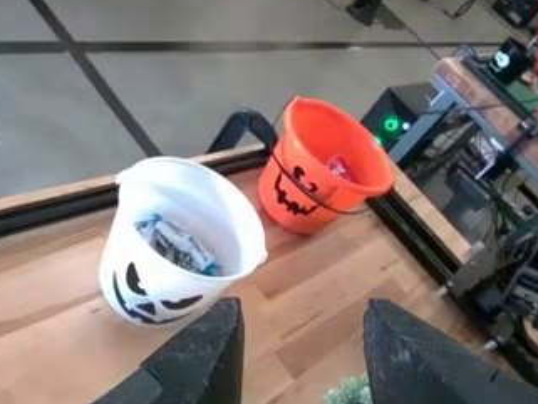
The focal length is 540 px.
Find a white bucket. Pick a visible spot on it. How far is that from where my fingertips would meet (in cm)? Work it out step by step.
Where the fingertips would meet: pixel (310, 327), depth: about 11.0 cm
White bucket: pixel (158, 294), depth: about 49.3 cm
Ahead = object depth - fingertip depth = 49.3 - 11.0 = 38.3 cm
Right of the fingertips: about -10.2 cm
Down from the fingertips: about 3.7 cm
Total distance = sqrt(ahead^2 + right^2 + down^2) = sqrt(38.3^2 + (-10.2)^2 + 3.7^2) = 39.8 cm
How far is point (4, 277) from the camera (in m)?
0.500
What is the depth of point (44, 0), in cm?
238.4
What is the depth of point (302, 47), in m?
3.531
